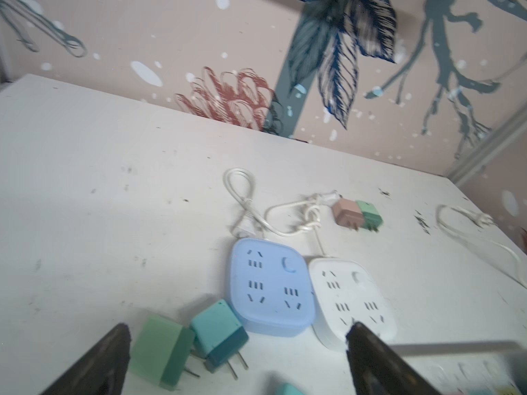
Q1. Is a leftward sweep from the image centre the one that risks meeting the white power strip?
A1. No.

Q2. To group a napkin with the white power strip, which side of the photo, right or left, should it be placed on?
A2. Right.

